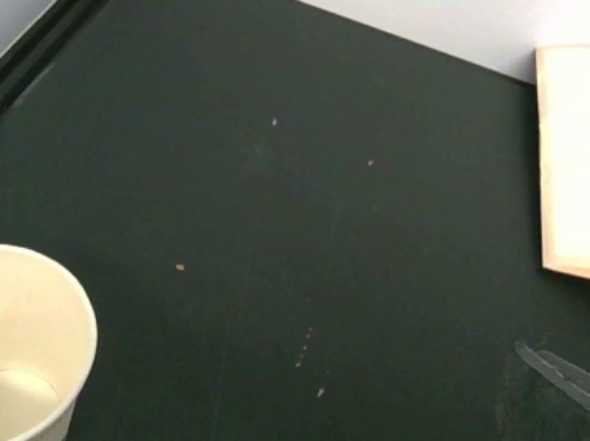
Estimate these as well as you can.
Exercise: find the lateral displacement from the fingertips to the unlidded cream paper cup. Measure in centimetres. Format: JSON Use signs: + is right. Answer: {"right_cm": -10.3}
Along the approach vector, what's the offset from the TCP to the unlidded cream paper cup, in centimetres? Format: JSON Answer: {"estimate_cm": 15.5}
